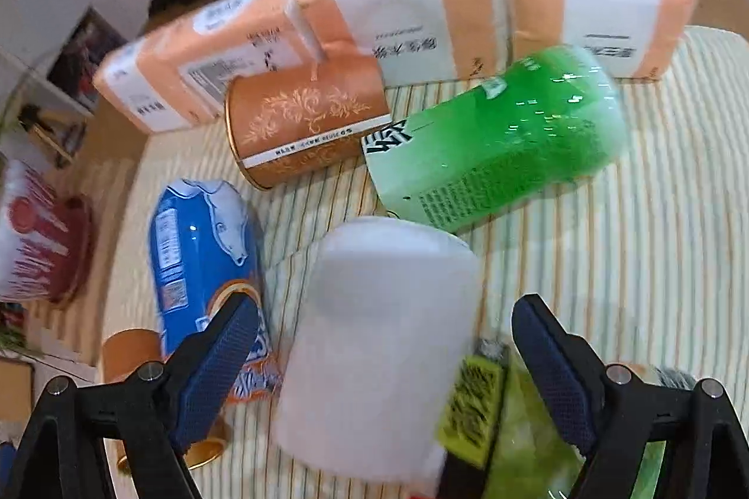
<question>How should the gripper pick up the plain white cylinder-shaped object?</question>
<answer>Close the fingers gently on its opposite sides so it isn't crushed, then lift it slowly.</answer>
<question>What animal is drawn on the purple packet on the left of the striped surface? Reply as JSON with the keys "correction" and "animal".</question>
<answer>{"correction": "The packet is blue, not purple.", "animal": "a white animal that looks like a bear"}</answer>
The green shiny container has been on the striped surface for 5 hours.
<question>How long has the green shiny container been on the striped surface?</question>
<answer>5 hours</answer>
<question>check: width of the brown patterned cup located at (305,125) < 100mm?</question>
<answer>yes</answer>
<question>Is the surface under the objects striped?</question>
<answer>Yes, the surface is covered in stripes.</answer>
